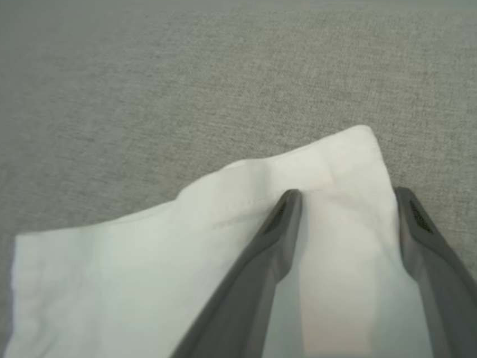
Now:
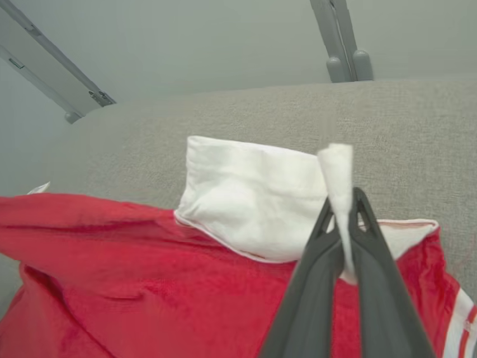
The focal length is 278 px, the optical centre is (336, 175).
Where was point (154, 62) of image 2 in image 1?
out of view
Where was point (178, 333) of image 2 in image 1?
out of view
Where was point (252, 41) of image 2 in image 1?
out of view
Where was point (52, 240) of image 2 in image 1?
out of view
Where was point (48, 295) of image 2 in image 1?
out of view
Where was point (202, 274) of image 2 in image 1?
out of view
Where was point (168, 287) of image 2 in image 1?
out of view
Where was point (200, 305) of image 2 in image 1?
out of view
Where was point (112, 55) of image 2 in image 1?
out of view
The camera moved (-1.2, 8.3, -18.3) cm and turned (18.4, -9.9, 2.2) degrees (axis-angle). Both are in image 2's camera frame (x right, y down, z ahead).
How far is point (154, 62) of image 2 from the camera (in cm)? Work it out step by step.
Match in image 1: out of view, so can't triangulate
Estimated depth ≈ 84.7 cm
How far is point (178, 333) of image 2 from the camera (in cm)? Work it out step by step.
Match in image 1: out of view, so can't triangulate
Estimated depth ≈ 19.0 cm
